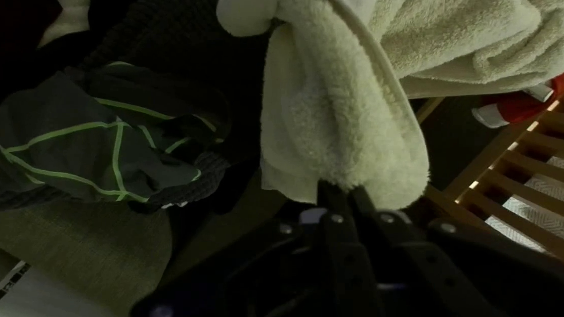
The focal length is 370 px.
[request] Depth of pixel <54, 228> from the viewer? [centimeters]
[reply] 68.3 cm or so.
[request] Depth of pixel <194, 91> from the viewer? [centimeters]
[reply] 50.4 cm or so.
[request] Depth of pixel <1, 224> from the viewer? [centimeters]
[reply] 67.5 cm or so.
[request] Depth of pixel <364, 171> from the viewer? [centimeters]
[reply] 16.1 cm or so.
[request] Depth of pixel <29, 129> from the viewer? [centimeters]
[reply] 46.6 cm or so.
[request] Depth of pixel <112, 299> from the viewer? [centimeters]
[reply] 72.9 cm or so.
